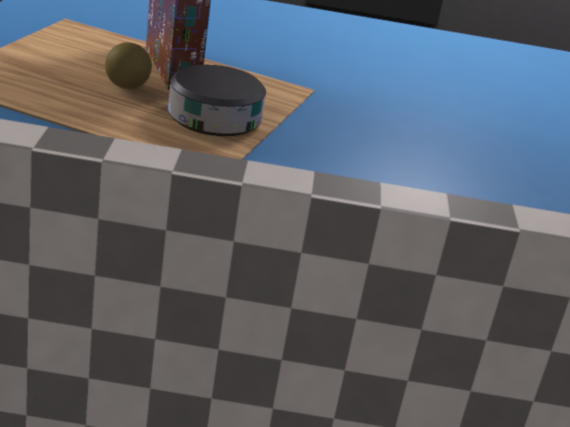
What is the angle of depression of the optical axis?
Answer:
30°
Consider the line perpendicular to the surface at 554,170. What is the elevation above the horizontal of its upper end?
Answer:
90°
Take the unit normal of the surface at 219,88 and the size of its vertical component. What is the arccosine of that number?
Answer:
0°
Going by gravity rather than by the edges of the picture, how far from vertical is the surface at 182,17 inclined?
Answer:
0°
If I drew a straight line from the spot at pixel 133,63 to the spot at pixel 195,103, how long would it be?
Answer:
8.7 cm
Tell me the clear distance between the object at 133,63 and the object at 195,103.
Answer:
3.0 cm
